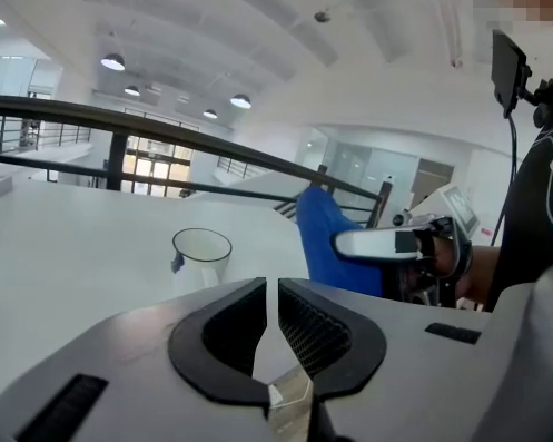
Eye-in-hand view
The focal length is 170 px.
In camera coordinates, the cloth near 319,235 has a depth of 6.1 inches.
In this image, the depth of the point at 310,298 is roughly 3.3 inches.
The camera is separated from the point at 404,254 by 5.0 inches.
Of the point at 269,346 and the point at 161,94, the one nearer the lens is the point at 269,346.
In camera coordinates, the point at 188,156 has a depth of 213.9 inches.
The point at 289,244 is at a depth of 21.3 inches.
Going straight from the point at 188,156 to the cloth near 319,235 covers 261.3 inches.
